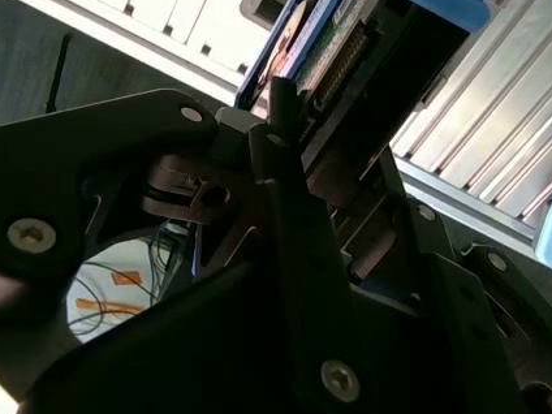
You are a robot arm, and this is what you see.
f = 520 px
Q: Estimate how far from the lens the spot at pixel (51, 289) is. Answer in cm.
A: The spot at pixel (51, 289) has a depth from the camera of 6.9 centimeters.
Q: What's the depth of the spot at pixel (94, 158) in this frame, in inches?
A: The spot at pixel (94, 158) has a depth from the camera of 3.5 inches.
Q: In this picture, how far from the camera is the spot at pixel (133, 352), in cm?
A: From the viewpoint of this photo, the spot at pixel (133, 352) is 6.6 centimeters away.
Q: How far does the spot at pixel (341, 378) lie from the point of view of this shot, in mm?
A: In camera coordinates, the spot at pixel (341, 378) has a depth of 70 millimeters.
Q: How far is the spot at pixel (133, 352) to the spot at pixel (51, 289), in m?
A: The direct distance between the spot at pixel (133, 352) and the spot at pixel (51, 289) works out to 0.014 meters.
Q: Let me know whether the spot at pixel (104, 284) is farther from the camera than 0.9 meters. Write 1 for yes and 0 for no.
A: 1
